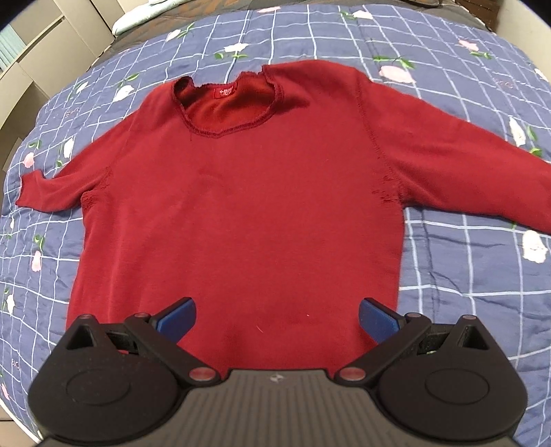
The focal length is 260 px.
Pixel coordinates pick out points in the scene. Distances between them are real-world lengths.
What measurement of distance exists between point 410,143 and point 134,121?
1.209ft

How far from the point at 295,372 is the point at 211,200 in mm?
217

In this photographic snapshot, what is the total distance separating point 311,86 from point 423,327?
0.926 feet

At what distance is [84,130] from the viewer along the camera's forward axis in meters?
0.371

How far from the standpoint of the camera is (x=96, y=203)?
28.0 cm

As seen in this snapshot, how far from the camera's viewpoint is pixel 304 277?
0.209 meters

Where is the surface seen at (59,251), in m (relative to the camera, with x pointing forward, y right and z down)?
(0.294, -0.344, 0.020)

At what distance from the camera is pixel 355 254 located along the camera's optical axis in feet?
0.675

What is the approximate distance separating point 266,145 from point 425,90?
0.230m

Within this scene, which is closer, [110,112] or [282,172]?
[282,172]

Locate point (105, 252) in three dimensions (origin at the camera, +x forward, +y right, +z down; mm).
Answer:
(256, -205, 17)

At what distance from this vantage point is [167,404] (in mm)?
45

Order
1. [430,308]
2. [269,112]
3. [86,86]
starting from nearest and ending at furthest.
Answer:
[430,308]
[269,112]
[86,86]

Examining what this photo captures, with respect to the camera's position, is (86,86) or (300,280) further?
(86,86)

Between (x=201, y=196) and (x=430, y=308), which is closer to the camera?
(x=430, y=308)

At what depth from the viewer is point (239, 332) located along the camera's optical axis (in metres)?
0.204

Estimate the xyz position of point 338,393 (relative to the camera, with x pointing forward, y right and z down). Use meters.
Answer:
(0.052, 0.014, 0.037)

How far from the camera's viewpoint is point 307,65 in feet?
0.836

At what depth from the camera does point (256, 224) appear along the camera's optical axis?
23.5cm

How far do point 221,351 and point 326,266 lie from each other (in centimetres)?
11.5

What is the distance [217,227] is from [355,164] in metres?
0.145

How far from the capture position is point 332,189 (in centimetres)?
22.9

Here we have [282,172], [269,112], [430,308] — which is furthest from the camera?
[269,112]
